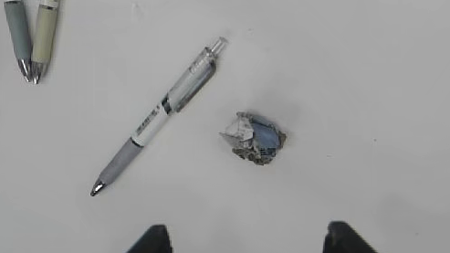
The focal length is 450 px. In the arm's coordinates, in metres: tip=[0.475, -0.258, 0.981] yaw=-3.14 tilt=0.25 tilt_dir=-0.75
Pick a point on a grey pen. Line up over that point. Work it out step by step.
Grey pen: at (194, 78)
Going straight down, the gripper lands at: (289, 108)
Error right in the picture ≈ -0.064 m
Error up in the picture ≈ 0.020 m
Picture right, in the arm's axes = (cos(yaw), sin(yaw)) = (cos(-3.14), sin(-3.14)) = (-1.000, -0.002)
Picture up, in the arm's axes = (-sin(yaw), cos(yaw)) = (0.002, -1.000)
Move = error right · picture right + error up · picture up = -0.064 · (-1.000, -0.002) + 0.020 · (0.002, -1.000) = (0.064, -0.020) m
New position = tip + move = (0.475, -0.258) + (0.064, -0.020) = (0.539, -0.278) m
Distance to move = √(0.064² + (-0.020)²) = 0.067 m
Lined up to begin with (within 0.02 m)? 0.067 ≥ 0.02, so no
